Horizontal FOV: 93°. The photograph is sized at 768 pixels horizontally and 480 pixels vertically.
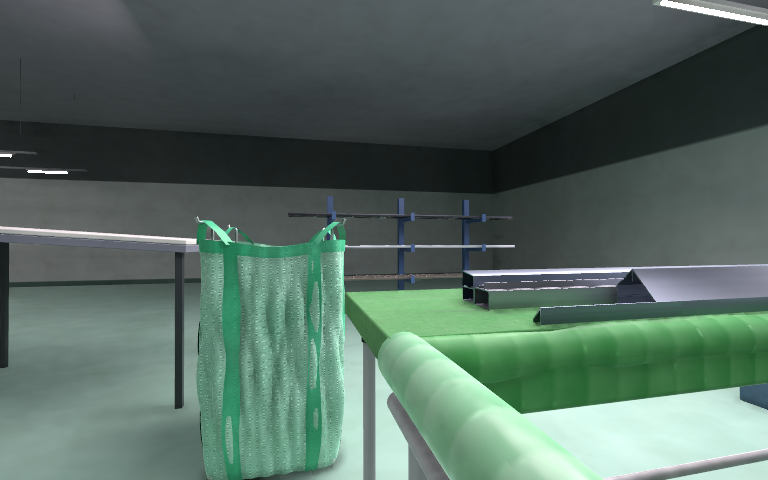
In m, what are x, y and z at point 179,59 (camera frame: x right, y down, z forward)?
(-3.042, -2.685, 5.391)

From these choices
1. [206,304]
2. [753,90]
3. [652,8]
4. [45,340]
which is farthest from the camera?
[753,90]

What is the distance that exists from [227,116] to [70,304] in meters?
4.517

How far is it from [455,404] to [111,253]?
10.434m

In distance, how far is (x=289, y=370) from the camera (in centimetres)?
149.0

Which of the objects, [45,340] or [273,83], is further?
[273,83]

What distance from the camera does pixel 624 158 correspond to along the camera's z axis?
6417 mm

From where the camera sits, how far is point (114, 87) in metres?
6.354

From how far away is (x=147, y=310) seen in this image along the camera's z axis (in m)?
5.216

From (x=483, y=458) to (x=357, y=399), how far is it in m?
2.218

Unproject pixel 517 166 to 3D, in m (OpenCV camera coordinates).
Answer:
(3.515, -1.935, 9.544)

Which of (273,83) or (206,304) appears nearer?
(206,304)

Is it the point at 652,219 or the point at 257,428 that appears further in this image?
the point at 652,219

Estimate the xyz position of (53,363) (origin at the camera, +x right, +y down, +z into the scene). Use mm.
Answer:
(-2657, 993, 2914)

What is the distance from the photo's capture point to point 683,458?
1616mm

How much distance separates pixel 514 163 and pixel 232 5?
7.620 meters

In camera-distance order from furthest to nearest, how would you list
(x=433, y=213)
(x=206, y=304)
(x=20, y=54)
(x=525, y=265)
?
(x=433, y=213), (x=525, y=265), (x=20, y=54), (x=206, y=304)

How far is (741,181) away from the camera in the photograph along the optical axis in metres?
4.724

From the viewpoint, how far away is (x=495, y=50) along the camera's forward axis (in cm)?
515.5

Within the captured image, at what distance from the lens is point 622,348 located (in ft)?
1.532

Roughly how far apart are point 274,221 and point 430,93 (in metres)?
5.056

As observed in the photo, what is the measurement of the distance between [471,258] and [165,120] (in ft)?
27.769

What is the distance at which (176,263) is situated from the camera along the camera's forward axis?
6.939 ft
